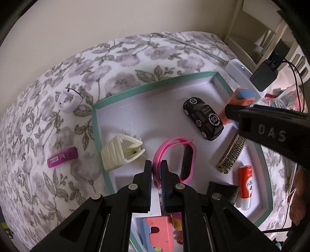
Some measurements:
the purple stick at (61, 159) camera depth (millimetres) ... 155
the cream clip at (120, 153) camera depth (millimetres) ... 113
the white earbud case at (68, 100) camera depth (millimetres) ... 203
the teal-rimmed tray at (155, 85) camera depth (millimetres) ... 175
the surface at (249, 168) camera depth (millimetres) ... 131
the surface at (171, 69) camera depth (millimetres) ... 216
